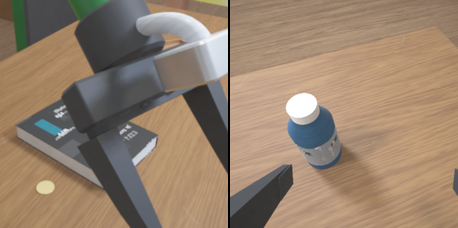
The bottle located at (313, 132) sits 9 in from the camera.
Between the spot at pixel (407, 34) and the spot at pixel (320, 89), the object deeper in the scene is the spot at pixel (407, 34).
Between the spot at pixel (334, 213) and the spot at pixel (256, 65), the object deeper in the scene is the spot at pixel (256, 65).
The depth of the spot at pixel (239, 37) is 84 in.
